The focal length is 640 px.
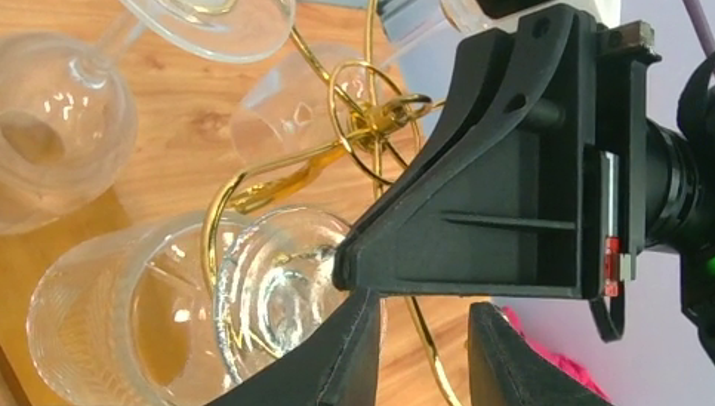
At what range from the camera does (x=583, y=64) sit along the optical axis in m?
0.212

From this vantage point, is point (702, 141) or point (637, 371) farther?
point (637, 371)

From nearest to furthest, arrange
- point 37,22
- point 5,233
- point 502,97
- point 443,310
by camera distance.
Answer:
1. point 502,97
2. point 5,233
3. point 37,22
4. point 443,310

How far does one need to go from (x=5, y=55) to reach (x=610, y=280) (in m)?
0.328

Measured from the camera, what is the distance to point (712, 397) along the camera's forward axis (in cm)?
78.1

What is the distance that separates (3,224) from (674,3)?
0.727m

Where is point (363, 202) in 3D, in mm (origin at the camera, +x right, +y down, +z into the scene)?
(9, -1, 758)

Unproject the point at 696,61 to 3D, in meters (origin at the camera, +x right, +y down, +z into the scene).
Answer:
(0.407, -0.170, 0.731)

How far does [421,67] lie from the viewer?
0.969m

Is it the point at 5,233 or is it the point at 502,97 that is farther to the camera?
the point at 5,233

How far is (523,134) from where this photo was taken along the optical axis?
0.213 m

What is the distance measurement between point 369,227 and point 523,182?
0.060 metres

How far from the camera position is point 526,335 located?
0.927 m

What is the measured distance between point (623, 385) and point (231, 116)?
0.627m

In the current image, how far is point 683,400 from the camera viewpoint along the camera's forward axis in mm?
804

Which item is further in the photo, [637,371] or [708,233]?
[637,371]

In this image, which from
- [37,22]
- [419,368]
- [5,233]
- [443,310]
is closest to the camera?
[5,233]

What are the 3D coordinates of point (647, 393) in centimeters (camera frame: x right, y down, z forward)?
(39.9, 26.2, 83.3)

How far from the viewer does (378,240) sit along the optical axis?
0.585 feet

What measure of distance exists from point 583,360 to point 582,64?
0.765m

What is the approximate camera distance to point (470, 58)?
243 millimetres

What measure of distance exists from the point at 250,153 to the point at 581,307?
20.17 inches

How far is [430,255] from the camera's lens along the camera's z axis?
0.188m
